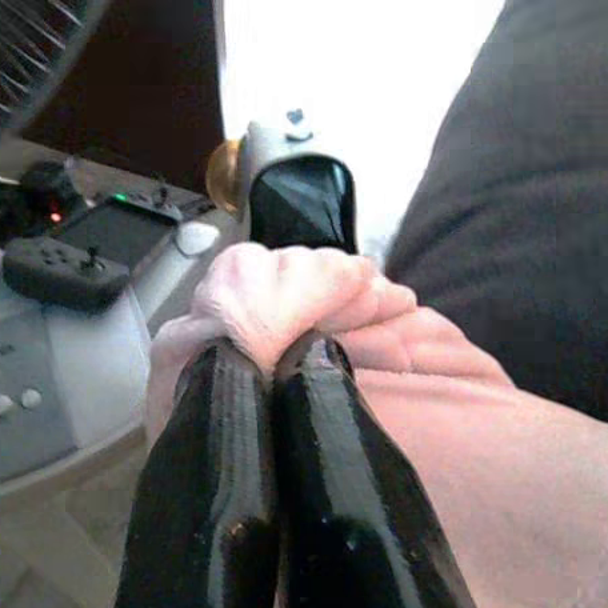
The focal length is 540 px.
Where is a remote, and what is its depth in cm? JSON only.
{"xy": [62, 271], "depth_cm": 40.8}
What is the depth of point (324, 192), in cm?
92.1
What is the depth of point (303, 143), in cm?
91.0
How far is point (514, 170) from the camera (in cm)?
22.7
